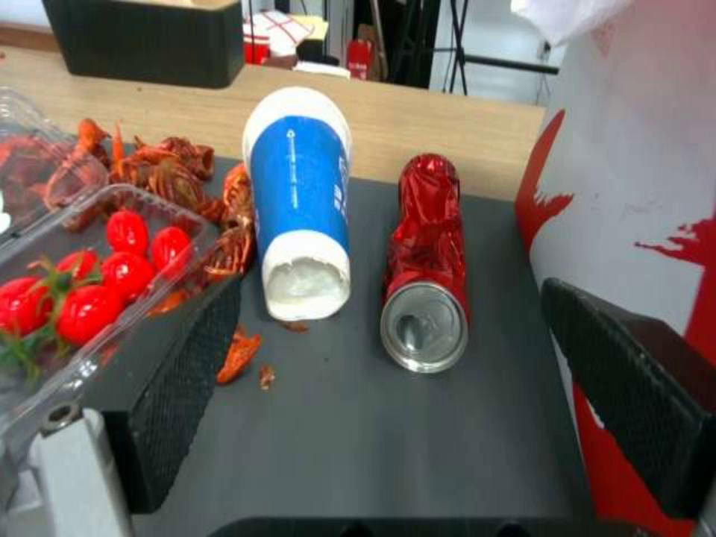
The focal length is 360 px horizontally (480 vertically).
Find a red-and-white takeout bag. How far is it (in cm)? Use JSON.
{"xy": [634, 149], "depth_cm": 16.0}
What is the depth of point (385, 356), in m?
0.24
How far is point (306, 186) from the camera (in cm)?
24.5
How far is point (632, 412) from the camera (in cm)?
8.3
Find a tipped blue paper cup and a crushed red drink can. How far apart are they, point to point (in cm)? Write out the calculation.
Tipped blue paper cup: at (303, 202), depth ≈ 23.8 cm
Crushed red drink can: at (426, 262), depth ≈ 23.2 cm
Offset across the image ≈ 8.5 cm
Depth offset = 23.8 − 23.2 = 0.6 cm
Straight-line distance = √(offset across the image² + depth offset²) = √(8.5² + 0.6²) = 8.5 cm
